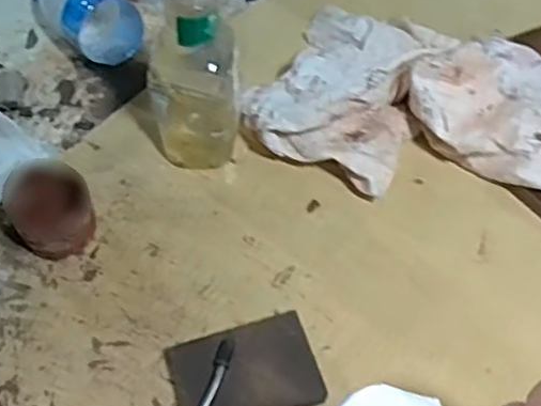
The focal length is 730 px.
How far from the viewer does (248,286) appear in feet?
1.936

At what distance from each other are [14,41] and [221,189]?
0.948 ft

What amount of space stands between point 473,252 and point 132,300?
28.6 cm

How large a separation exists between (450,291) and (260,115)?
21.5 centimetres

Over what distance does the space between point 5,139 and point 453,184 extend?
40.4 centimetres

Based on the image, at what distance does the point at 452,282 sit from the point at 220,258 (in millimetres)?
192

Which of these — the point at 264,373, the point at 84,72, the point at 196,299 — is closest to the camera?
the point at 264,373

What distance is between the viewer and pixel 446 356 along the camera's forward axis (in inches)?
22.58

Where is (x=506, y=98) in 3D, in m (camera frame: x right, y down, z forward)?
(0.208, -0.091, 0.667)

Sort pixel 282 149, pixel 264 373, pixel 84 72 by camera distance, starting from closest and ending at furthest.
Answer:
pixel 264 373 < pixel 282 149 < pixel 84 72

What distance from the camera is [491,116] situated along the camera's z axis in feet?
2.164

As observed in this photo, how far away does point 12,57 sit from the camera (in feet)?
2.435

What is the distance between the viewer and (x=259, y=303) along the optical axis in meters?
0.583

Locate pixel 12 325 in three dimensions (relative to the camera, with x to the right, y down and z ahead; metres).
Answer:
(-0.206, 0.097, 0.570)

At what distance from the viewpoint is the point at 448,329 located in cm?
58.6

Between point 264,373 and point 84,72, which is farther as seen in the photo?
point 84,72

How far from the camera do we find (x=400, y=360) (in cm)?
56.8

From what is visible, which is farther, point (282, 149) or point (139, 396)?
point (282, 149)

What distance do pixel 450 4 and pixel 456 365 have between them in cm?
39.6

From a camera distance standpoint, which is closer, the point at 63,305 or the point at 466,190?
the point at 63,305

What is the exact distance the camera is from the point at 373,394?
356mm

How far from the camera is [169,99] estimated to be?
1.992 feet

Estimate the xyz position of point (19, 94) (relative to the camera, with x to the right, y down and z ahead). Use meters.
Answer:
(-0.243, -0.105, 0.708)
